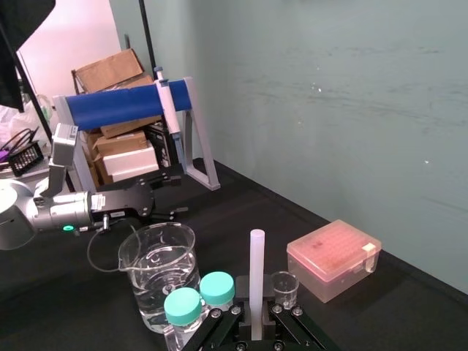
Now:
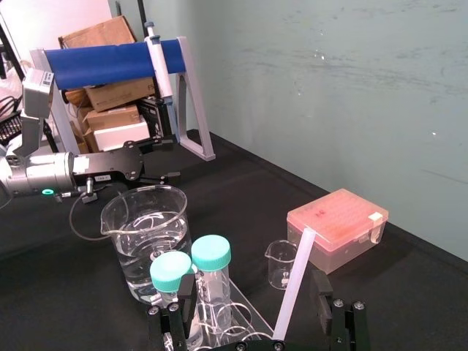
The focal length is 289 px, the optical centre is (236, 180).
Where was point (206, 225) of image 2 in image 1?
[212, 255]
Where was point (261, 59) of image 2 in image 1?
[262, 90]
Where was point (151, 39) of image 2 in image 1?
[160, 82]
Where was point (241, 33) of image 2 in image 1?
[243, 66]
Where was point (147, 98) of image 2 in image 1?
[154, 124]
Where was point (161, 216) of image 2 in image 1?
[171, 249]
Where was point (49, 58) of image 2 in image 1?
[69, 105]
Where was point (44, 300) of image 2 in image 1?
[64, 330]
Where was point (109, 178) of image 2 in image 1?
[123, 214]
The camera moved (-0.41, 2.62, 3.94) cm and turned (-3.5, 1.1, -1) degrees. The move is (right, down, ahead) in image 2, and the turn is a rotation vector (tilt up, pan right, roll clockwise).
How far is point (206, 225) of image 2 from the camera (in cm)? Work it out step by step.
Same point in image 1: (212, 255)
Lens distortion: small
Corrected for the turn = (212, 255) rotated by (3.5, -1.1, 1) degrees = (206, 236)
Shift in y = 236 − 225 = 11 px
Pixels from centre = 236 − 180 = 56 px
Depth = (focal length × move down − pixels from centre × move ahead) / shift = (289 × 2.62 − 56 × 3.94) / 11 = (757.18 − 220.64) / 11 = 536.54 / 11 = 48.8 cm
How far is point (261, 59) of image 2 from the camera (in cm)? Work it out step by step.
Same point in image 1: (262, 90)
Lens distortion: small
Corrected for the turn = (262, 90) rotated by (3.5, -1.1, 1) degrees = (259, 71)
Shift in y = 71 − 59 = 12 px
Pixels from centre = 71 − 180 = -109 px
Depth = (focal length × move down − pixels from centre × move ahead) / shift = (289 × 2.62 − (-109) × 3.94) / 12 = (757.18 − (-429.46)) / 12 = 1186.64 / 12 = 98.9 cm
